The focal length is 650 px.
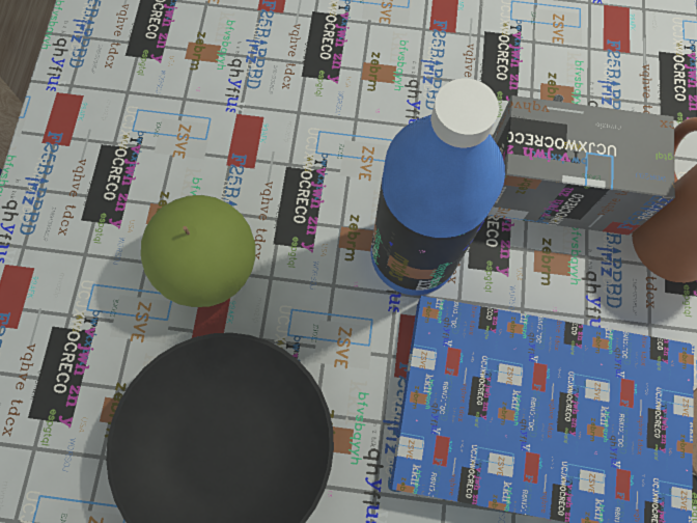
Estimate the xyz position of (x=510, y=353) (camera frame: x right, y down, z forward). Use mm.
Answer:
(115, 65, 465)

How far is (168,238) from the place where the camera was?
436 millimetres

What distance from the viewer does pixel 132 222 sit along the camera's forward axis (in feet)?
1.693

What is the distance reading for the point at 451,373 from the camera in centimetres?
46.0

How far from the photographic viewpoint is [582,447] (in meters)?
0.446

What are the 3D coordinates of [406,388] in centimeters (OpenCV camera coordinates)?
(4.2, 9.3, 47.9)

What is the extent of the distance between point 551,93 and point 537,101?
0.101 metres

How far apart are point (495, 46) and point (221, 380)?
365 millimetres

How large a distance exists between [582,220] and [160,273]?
1.038 feet

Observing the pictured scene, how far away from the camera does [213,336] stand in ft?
1.500

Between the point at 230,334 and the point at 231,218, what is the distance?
0.266 ft

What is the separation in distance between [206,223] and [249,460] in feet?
0.550

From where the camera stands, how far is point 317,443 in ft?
1.467

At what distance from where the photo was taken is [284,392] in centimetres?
46.6

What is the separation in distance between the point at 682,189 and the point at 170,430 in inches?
15.43

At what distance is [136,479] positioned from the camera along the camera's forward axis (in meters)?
0.440

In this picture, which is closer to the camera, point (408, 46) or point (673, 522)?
point (673, 522)

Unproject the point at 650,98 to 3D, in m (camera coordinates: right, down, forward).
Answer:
(0.258, -0.139, 0.560)

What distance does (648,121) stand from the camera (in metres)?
0.466
